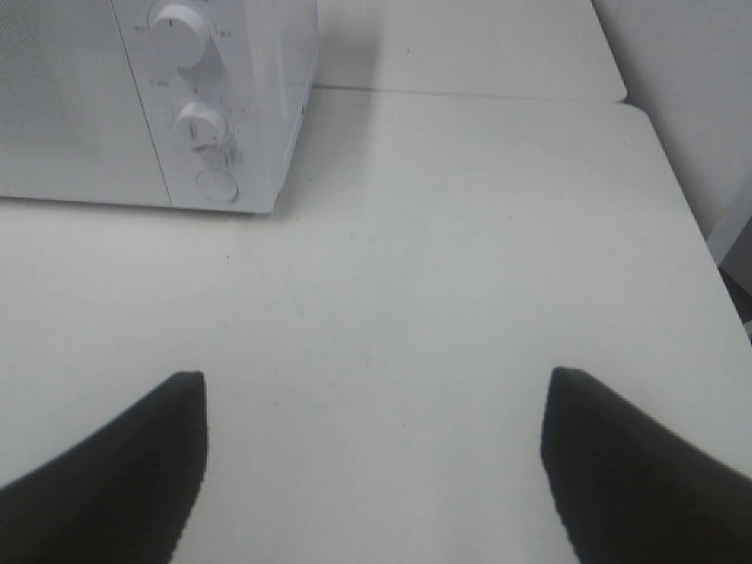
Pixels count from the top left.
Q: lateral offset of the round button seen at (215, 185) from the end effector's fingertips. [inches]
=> 5.2 inches to the left.
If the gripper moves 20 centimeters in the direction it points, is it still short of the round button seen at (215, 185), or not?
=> Yes.
